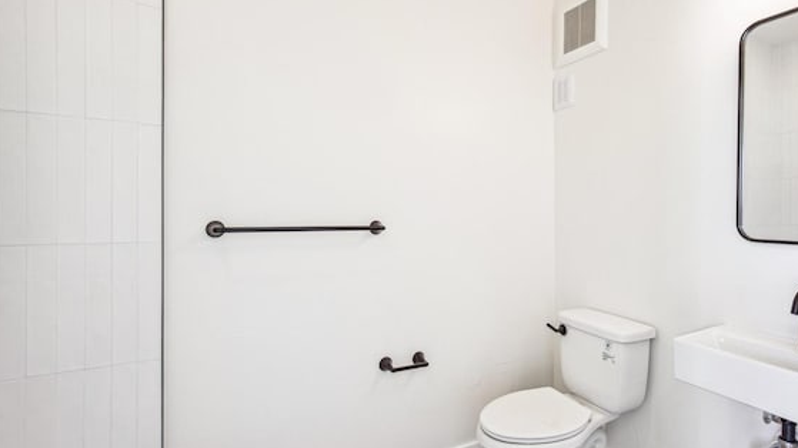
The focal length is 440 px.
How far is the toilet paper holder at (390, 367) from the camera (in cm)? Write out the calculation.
Edge pixels: (378, 366), (426, 358)
Physical size ~ 18.9 cm
Apparent size = sqrt((426 - 378)**2 + (366 - 358)**2) = 49 px
Depth = focal length * physical size / apparent size = 440 * 18.9 / 49 = 169.7 cm
